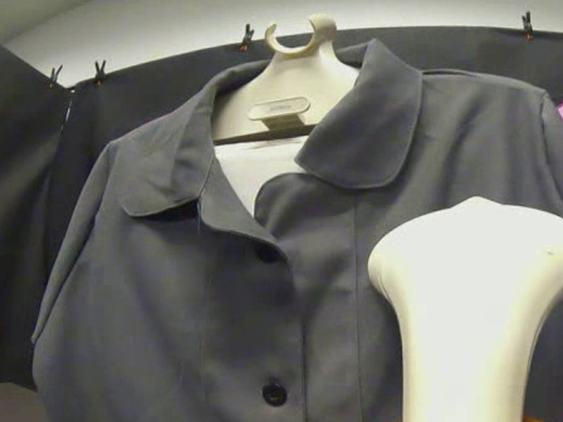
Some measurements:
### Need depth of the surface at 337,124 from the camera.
27.9 centimetres

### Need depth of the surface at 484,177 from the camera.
24.7 centimetres

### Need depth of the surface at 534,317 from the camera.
10.9 centimetres

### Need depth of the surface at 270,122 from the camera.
32.9 centimetres

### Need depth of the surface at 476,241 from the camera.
13.2 centimetres

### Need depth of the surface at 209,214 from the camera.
27.6 centimetres

